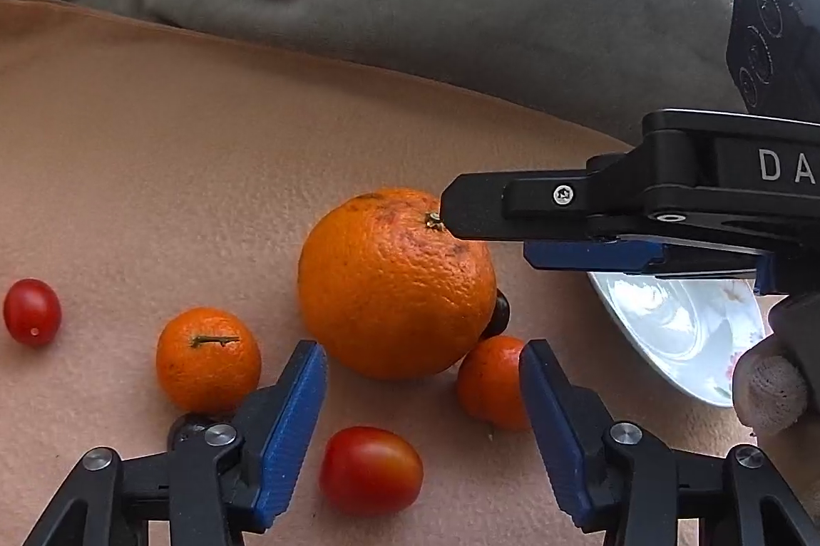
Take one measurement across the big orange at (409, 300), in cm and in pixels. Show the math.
True size ≈ 6.5 cm
Edge pixels: (322, 219), (465, 353)
Size in pixels = √((465 - 322)² + (353 - 219)²) = 196 px
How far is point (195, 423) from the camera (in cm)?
11.9
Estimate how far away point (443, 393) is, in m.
0.170
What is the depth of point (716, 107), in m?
0.317
